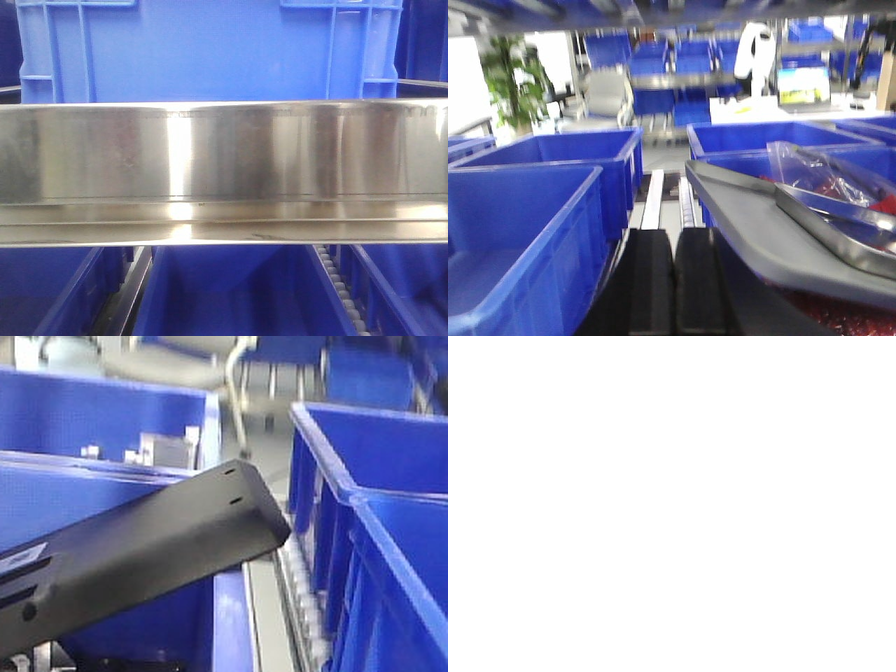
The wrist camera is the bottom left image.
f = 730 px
Along the viewing direction, how far away is the point at x=233, y=569? Reply in plain English.

I'd say 42.9 cm.

Taking depth into account, what's the distance between the black slanted plate at pixel x=64, y=575 and the roller track at pixel x=310, y=604? Reply in plain English.

The distance is about 40.3 cm.

Quick one: depth of the roller track at pixel x=310, y=604? Reply in plain English.

The roller track at pixel x=310, y=604 sits about 78.2 cm away.

Between the black slanted plate at pixel x=64, y=575 and the point at x=130, y=391, which is nearer the lens? Reply in plain English.

It's the black slanted plate at pixel x=64, y=575.

Quick one: depth of the point at x=189, y=488? Reply in plain English.

The depth is 51.2 cm.

